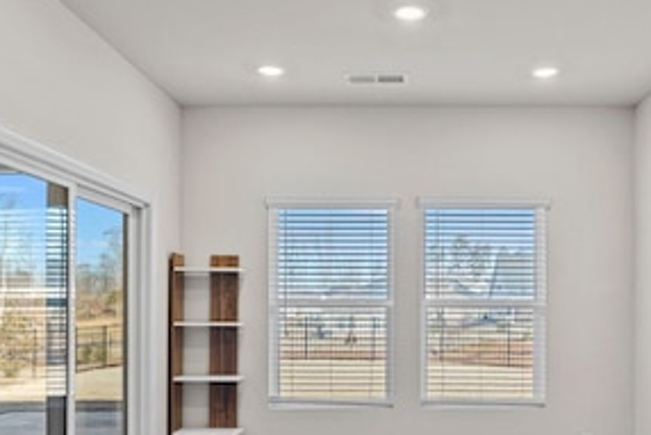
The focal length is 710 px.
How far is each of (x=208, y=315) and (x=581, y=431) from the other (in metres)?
2.76

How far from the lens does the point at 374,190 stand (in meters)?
5.11

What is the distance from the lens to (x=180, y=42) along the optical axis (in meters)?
4.07

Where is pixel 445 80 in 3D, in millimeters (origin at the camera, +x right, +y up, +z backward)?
(767, 846, -4539)

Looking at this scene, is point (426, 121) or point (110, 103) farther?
point (426, 121)

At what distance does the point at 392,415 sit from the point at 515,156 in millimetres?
2044

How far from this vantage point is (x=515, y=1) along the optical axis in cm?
334

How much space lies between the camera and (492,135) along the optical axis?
200 inches

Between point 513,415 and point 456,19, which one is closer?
point 456,19

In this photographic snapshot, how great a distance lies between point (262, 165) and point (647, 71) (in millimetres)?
2630

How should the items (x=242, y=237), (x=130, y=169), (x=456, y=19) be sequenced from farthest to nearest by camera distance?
(x=242, y=237), (x=130, y=169), (x=456, y=19)

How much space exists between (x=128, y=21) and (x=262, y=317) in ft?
7.15

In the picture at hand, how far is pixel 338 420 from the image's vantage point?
16.2ft

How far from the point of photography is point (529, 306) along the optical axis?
490cm

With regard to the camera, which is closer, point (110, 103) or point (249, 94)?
point (110, 103)

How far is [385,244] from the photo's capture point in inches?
200

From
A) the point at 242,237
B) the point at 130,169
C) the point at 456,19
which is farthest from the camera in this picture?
the point at 242,237

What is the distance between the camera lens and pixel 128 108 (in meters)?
4.38

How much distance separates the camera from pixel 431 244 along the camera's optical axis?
5032 mm

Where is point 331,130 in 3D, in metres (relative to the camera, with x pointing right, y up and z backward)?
(0.06, 0.60, -5.20)

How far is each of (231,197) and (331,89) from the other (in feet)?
3.52

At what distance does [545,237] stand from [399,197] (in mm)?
1076

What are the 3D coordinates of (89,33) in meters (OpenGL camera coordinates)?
(-1.17, 0.92, -3.91)
